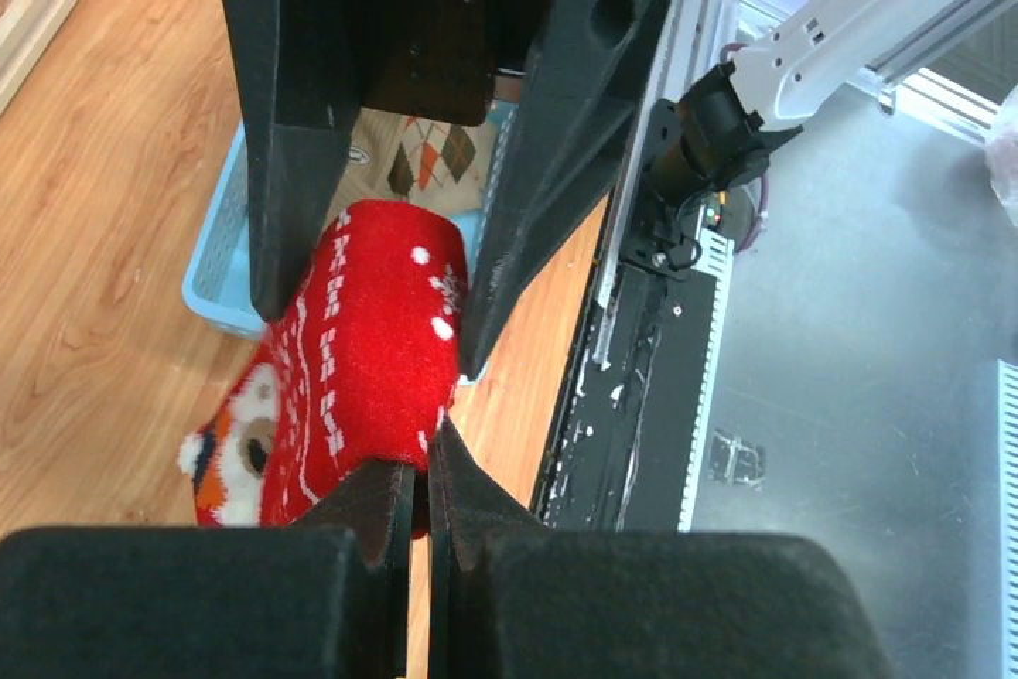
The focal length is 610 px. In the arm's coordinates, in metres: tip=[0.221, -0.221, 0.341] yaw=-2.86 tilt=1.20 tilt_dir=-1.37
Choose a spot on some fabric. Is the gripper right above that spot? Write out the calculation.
Fabric: pixel (371, 355)
Going straight down, the gripper lands at: (426, 421)
Gap right in the image ~ -0.017 m
Gap up in the image ~ 0.007 m
Image right, in the arm's axes = (cos(yaw), sin(yaw)) = (cos(-2.86), sin(-2.86)) = (-0.961, -0.278)
Image up, in the arm's axes = (-sin(yaw), cos(yaw)) = (0.278, -0.961)
Move = gap right * image right + gap up * image up = -0.017 * (-0.961, -0.278) + 0.007 * (0.278, -0.961) = (0.018, -0.002) m
New position = tip + move = (0.221, -0.221) + (0.018, -0.002) = (0.239, -0.223) m
Length of the move = sqrt(0.018**2 + (-0.002)**2) = 0.018 m
Lined up (within 0.02 m)? 0.018 < 0.02, so yes
